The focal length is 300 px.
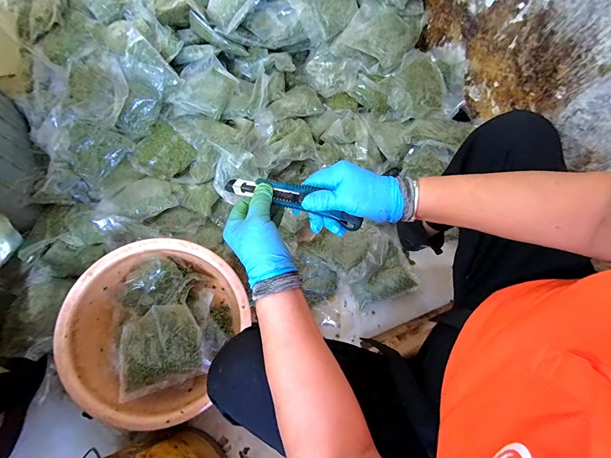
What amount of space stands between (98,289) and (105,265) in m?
0.08

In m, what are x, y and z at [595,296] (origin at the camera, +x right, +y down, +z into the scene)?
(0.229, 0.053, 0.235)

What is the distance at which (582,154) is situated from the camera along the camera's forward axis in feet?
2.11

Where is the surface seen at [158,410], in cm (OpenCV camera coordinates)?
(-31.4, 38.9, 63.5)

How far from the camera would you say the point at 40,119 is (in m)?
0.92

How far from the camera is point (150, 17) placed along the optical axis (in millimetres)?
841

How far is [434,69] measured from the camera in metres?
0.87

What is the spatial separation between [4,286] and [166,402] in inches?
23.61

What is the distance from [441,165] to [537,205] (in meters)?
0.54

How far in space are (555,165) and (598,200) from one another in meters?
0.20

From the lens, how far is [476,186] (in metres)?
0.32

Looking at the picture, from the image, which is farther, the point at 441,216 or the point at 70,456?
the point at 70,456

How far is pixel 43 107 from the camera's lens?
2.996 feet

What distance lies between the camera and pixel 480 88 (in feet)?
2.76

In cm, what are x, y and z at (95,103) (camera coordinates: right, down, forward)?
(-58.6, -35.0, 83.0)

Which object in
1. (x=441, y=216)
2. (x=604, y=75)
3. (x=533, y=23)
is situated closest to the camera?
(x=441, y=216)

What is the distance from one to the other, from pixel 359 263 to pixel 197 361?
17.44 inches

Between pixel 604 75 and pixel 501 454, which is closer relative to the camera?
pixel 501 454

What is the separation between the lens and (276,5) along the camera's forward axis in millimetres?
864

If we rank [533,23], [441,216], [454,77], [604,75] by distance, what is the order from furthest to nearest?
[454,77], [533,23], [604,75], [441,216]

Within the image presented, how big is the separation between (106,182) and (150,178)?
120 mm

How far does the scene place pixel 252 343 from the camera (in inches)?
15.32

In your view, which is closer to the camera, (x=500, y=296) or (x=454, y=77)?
(x=500, y=296)
